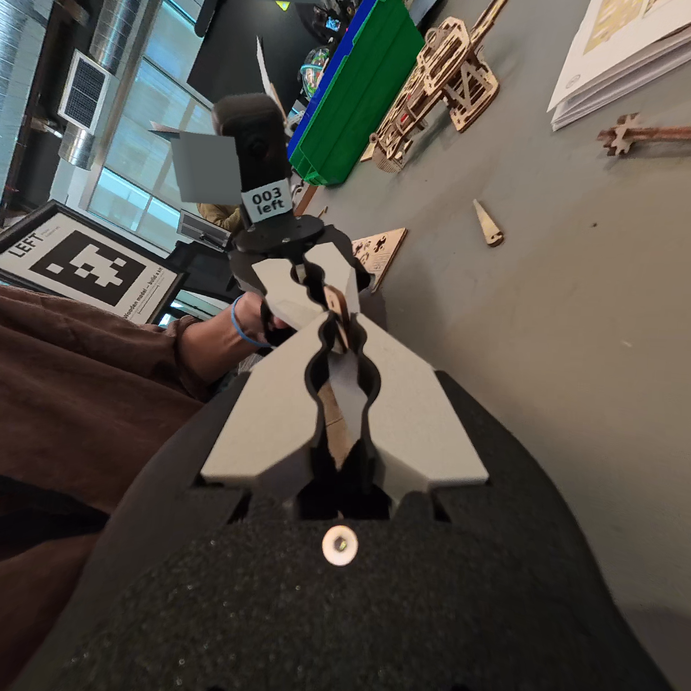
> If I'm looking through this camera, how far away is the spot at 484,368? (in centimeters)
The depth is 14cm.
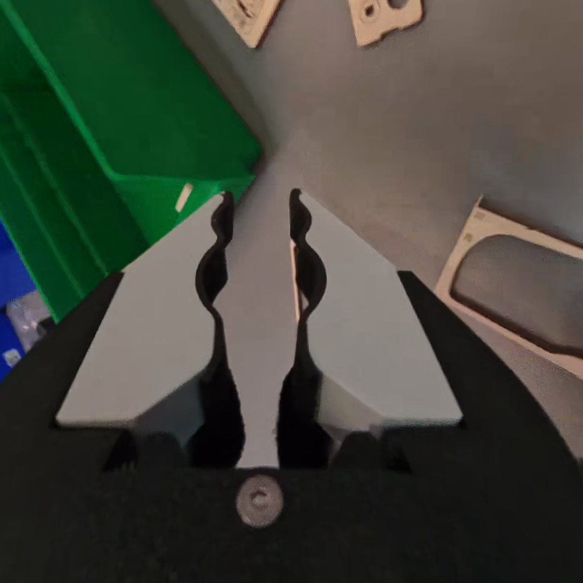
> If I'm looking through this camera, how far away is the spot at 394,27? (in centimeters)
The depth is 15cm.
